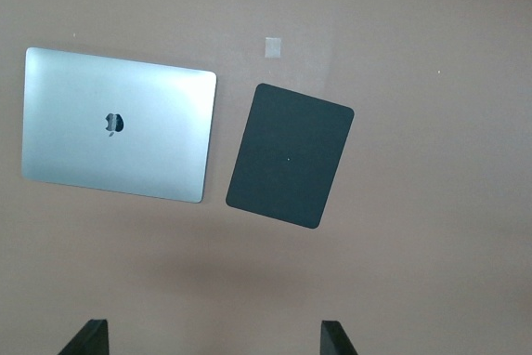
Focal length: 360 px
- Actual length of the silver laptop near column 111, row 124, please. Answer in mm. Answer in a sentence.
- End to end, the silver laptop near column 111, row 124 spans about 303 millimetres.
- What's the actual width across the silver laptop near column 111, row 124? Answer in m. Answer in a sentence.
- The silver laptop near column 111, row 124 has a width of 0.212 metres.
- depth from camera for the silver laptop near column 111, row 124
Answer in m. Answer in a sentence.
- In camera coordinates, the silver laptop near column 111, row 124 has a depth of 0.578 metres.
